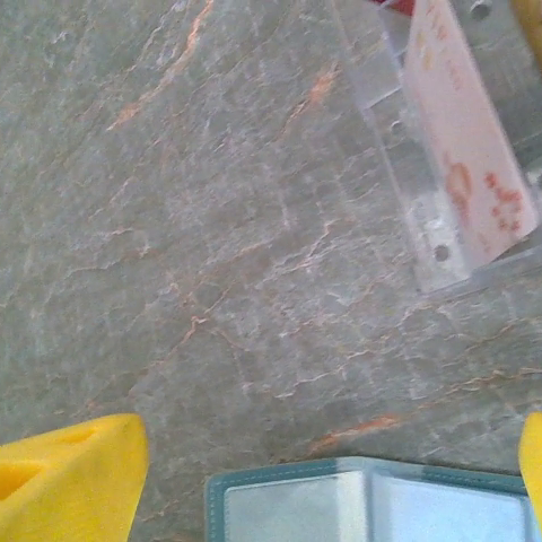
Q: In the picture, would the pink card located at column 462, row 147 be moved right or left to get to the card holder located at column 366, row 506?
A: left
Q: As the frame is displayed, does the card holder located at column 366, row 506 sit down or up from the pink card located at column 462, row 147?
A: down
